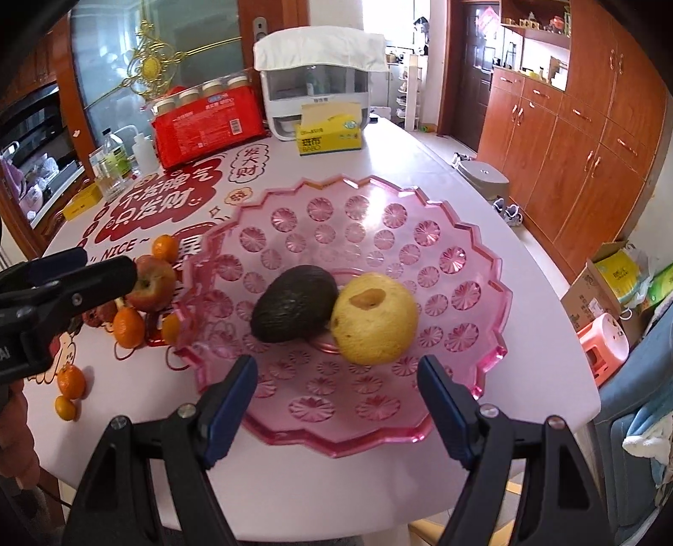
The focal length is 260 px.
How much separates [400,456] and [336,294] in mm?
143

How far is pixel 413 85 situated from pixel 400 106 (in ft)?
1.254

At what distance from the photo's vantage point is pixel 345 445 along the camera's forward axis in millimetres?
111

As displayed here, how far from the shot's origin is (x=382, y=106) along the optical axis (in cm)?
277.9

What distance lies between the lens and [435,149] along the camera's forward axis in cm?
238.3

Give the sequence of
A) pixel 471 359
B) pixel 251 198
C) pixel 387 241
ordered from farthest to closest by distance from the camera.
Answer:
pixel 251 198
pixel 387 241
pixel 471 359

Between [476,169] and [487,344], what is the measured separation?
1370mm

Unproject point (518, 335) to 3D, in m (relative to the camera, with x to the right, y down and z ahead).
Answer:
(0.195, 0.064, 0.221)

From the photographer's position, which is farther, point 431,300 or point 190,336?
point 431,300

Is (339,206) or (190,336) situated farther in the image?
(339,206)

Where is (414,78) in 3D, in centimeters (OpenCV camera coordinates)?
(89.7, -229.7, 230.8)

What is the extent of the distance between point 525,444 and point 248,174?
1.765 feet

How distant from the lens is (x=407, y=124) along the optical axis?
2741 mm

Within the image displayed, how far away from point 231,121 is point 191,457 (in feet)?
2.283

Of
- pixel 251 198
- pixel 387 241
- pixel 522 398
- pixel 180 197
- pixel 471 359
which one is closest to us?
pixel 471 359

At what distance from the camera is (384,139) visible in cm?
56.7

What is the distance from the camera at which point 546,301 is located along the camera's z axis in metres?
0.246

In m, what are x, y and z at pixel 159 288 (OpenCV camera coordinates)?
(-0.191, 0.013, 0.231)

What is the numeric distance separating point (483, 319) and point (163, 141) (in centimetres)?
73.1

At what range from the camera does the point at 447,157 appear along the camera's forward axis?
7.383 ft

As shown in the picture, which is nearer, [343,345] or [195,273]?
[343,345]

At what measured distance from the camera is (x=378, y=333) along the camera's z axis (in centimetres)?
16.7

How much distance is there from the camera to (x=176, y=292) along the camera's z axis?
0.270 m
